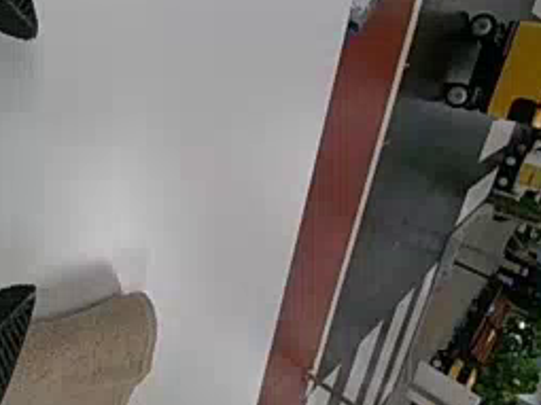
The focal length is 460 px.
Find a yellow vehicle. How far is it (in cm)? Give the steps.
Pixel: (512, 73)
Opposite edges: (500, 118), (524, 21)
Span in pixels = sqrt((524 - 500)**2 + (118 - 21)**2) = 100 px
Actual span ~ 71.5 cm
Distance from the camera = focal length * actual span / span in pixels = 460 * 71.5 / 100 = 328.9 cm
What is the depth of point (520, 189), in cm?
733.9
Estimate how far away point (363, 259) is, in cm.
355.2
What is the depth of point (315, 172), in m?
2.447
